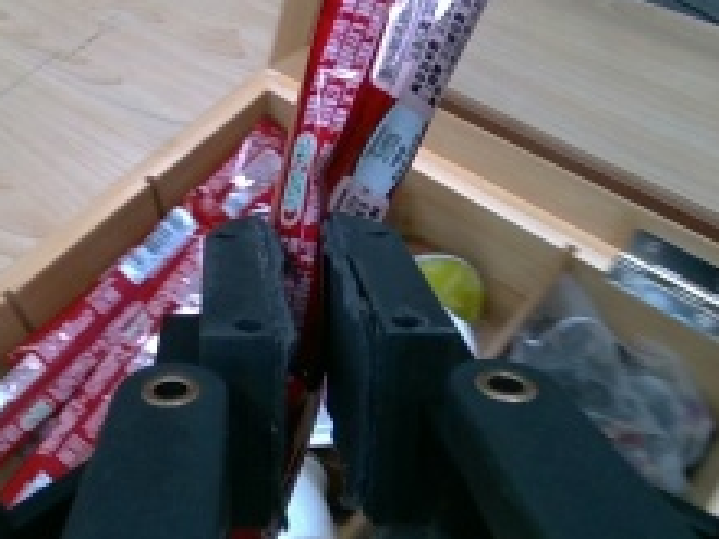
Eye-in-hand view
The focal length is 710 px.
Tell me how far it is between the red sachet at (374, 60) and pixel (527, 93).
33.6 centimetres
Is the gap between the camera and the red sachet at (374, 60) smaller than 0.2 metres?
Yep
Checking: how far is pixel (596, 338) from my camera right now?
23.9 centimetres
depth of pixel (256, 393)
7.4 centimetres
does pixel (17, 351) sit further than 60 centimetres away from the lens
Nope
